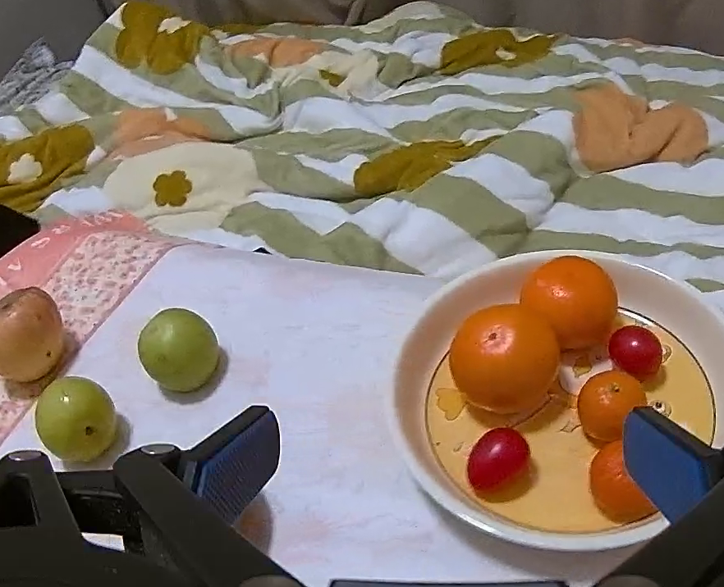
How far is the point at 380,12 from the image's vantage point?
143.6 cm

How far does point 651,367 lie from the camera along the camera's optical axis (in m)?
0.306

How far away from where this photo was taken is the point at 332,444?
33.9 centimetres

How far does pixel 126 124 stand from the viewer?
1.092 meters

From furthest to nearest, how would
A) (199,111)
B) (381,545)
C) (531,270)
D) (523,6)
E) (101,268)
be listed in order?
(523,6)
(199,111)
(101,268)
(531,270)
(381,545)

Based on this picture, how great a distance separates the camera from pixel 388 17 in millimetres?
1325

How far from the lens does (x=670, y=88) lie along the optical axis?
3.081 ft

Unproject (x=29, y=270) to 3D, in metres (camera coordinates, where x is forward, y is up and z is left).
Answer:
(0.527, 0.018, 0.320)

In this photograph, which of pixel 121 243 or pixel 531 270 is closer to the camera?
pixel 531 270

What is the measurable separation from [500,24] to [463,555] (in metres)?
1.377

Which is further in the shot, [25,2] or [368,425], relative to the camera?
[25,2]

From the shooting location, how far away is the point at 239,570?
2.59 inches

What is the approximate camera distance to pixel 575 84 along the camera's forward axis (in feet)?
3.190

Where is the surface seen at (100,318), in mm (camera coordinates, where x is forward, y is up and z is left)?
(461, -21, 211)

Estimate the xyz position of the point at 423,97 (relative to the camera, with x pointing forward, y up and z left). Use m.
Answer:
(1.025, 0.341, -0.103)

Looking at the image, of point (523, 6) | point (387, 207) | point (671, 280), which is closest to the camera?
point (671, 280)

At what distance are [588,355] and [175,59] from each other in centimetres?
109.4

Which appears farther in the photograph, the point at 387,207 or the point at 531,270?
the point at 387,207

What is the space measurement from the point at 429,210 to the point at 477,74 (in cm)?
49.6

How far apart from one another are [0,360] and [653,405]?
431 millimetres

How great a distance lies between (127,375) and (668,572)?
40.5 cm

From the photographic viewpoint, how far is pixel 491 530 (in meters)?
0.247

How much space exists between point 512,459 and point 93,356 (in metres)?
0.315
